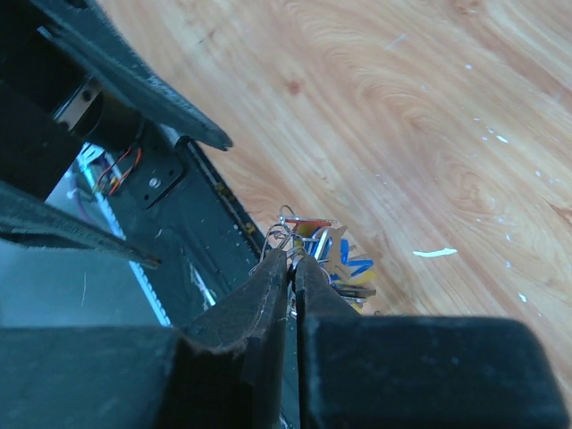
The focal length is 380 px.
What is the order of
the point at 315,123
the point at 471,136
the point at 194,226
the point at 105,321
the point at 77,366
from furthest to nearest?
1. the point at 105,321
2. the point at 194,226
3. the point at 315,123
4. the point at 471,136
5. the point at 77,366

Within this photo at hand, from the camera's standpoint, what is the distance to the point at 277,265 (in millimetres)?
123

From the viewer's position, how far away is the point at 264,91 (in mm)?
395

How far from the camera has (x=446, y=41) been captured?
32.6 cm

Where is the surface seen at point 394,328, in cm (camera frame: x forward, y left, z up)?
(3.3, -0.9, -1.0)

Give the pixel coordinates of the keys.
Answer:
(338,262)

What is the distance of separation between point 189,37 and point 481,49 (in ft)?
1.03

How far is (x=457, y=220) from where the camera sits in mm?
304

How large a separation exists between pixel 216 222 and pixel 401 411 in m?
0.38

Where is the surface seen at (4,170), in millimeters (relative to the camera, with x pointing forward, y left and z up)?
(177, 126, 20)

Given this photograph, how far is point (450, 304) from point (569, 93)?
18.9cm

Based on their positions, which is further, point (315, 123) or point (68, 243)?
point (315, 123)

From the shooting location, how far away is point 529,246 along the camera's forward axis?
0.28 m

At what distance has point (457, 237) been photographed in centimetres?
30.2

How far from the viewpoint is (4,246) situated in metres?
0.53

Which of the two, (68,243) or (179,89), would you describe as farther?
(179,89)

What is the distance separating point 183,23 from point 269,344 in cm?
47.3

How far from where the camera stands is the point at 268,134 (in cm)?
38.7
